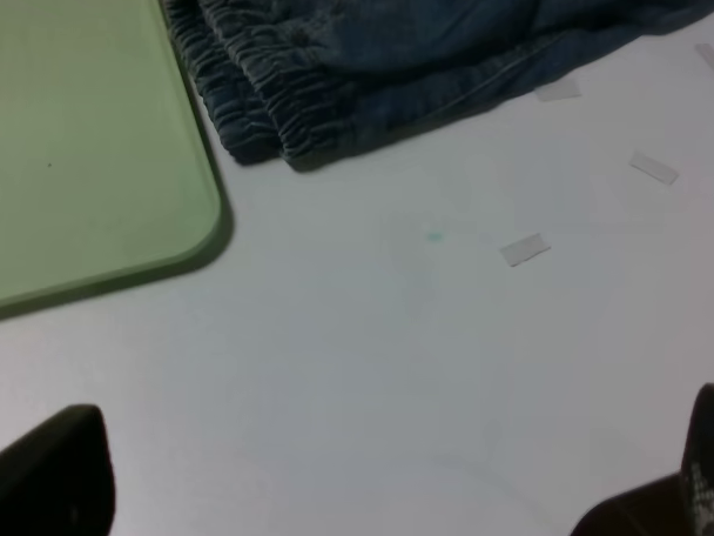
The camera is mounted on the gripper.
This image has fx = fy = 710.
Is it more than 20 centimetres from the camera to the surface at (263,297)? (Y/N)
Y
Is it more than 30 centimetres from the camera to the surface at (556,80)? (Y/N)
Y
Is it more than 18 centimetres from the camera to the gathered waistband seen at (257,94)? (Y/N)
Y
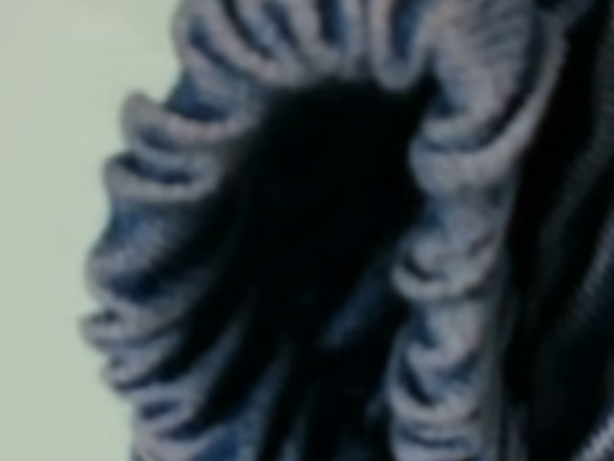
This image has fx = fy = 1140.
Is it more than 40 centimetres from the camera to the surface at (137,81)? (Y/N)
N
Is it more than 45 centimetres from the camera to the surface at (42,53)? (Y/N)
N
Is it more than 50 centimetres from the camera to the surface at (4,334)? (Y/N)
N
